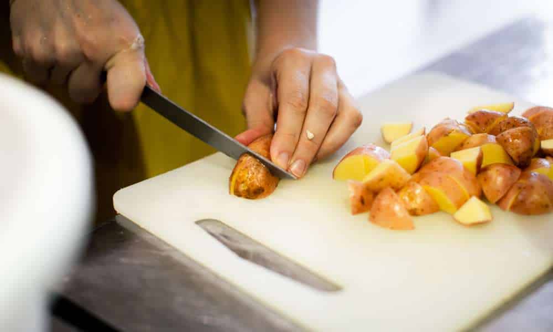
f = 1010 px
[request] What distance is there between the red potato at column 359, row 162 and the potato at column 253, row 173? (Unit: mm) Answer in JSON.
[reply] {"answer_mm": 79}
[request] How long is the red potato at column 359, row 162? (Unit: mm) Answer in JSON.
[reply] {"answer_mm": 44}
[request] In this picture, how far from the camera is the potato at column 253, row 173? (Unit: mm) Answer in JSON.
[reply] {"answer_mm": 730}
